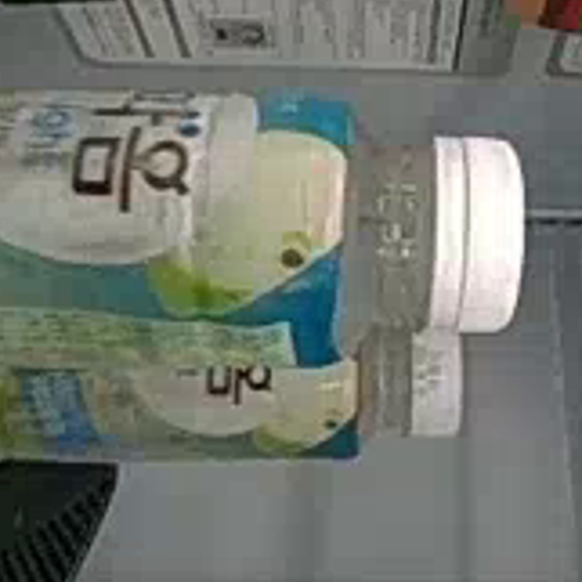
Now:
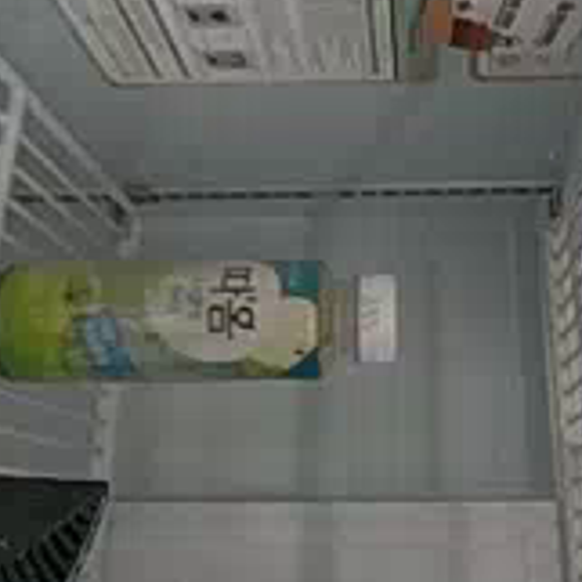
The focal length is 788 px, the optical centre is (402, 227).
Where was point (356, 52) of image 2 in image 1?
[411, 29]
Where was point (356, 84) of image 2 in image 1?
[402, 75]
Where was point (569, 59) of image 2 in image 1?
out of view
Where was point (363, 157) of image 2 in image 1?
hidden
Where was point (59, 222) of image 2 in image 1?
hidden
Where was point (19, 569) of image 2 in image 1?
on the gripper
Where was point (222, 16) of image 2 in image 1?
out of view
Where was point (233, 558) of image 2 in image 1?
out of view
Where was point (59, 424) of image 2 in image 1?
out of view
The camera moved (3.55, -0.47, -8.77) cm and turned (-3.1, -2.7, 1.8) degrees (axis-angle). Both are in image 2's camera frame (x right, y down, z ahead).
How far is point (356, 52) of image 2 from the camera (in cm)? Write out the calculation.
Same point in image 1: (411, 29)
Lens distortion: small
Without the rotation = (411, 29) rotated by (3.1, 2.7, -1.8) degrees = (442, -18)
Parallax in x = 442 - 356 = 86 px
Pixels from centre = 442 - 402 = 40 px
Depth = (focal length * move right - pixels from centre * move ahead) / parallax = (788 * 3.55 - 40 * (-8.77)) / 86 = (2797.4 - (-350.8)) / 86 = 3148.2 / 86 = 36.6 cm
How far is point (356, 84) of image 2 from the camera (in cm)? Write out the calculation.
Same point in image 1: (402, 75)
Lens distortion: small
Without the rotation = (402, 75) rotated by (3.1, 2.7, -1.8) degrees = (434, 30)
Parallax in x = 434 - 356 = 78 px
Pixels from centre = 434 - 402 = 32 px
Depth = (focal length * move right - pixels from centre * move ahead) / parallax = (788 * 3.55 - 32 * (-8.77)) / 78 = (2797.4 - (-280.64)) / 78 = 3078.04 / 78 = 39.5 cm
